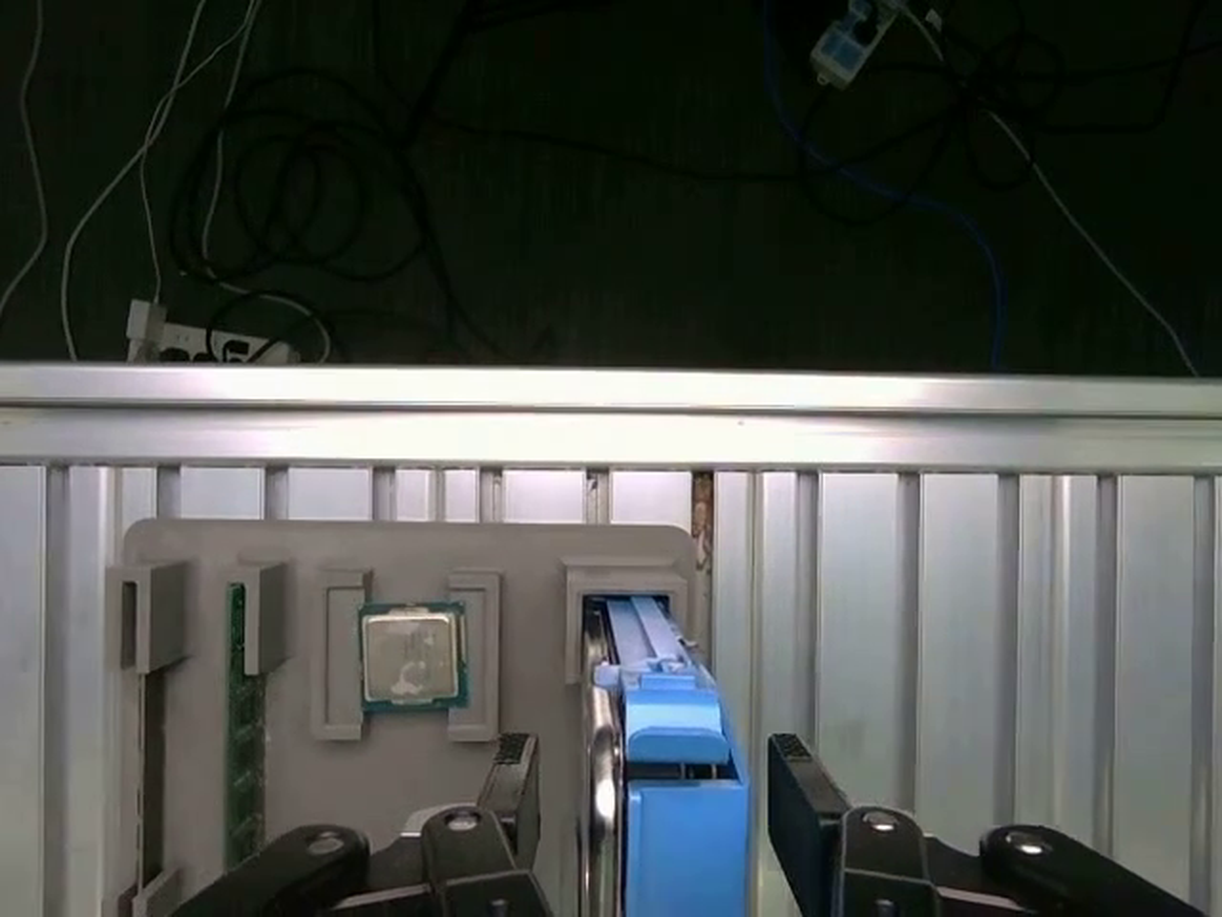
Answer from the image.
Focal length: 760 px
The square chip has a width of 3.5 centimetres.
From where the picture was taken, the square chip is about 25.9 centimetres away.
